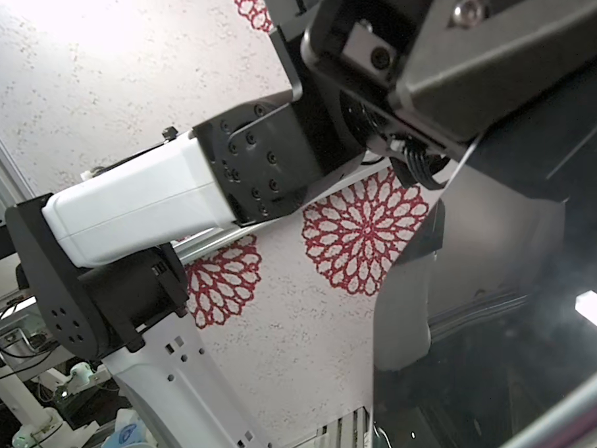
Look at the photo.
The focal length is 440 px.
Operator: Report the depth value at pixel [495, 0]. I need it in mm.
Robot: Looks like 93 mm.
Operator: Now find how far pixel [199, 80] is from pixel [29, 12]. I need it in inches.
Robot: Best guess: 8.8 in.
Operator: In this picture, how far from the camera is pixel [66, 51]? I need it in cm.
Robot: Looks like 72.9 cm.
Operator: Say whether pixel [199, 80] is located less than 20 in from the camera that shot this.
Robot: No.
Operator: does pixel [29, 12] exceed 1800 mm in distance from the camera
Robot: No.
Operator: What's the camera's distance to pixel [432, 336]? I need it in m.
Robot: About 0.093 m.
